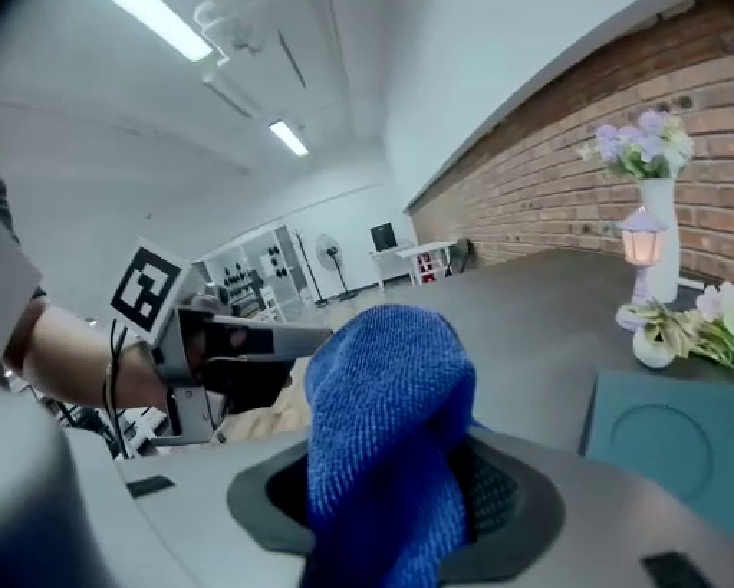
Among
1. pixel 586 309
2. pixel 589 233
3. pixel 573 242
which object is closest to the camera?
pixel 586 309

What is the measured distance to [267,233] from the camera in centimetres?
460.9

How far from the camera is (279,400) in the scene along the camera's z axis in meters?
1.737

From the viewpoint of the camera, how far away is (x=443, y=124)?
1.279 m

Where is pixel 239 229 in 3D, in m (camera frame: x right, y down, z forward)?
(-2.889, -1.484, 4.607)

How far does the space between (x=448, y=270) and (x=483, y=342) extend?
195.4 cm

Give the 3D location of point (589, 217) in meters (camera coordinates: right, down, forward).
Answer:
(0.814, -0.316, 0.553)

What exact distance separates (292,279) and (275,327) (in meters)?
4.970

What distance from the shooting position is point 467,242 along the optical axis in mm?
1708

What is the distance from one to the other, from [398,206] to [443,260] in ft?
8.286

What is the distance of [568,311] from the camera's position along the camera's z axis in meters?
0.318

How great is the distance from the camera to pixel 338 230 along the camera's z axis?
4.509 meters

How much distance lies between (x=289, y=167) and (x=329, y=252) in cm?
198.3

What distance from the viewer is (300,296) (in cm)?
496.7

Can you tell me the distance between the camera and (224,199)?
4.422 m

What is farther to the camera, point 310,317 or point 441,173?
point 310,317

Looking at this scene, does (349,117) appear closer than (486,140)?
No
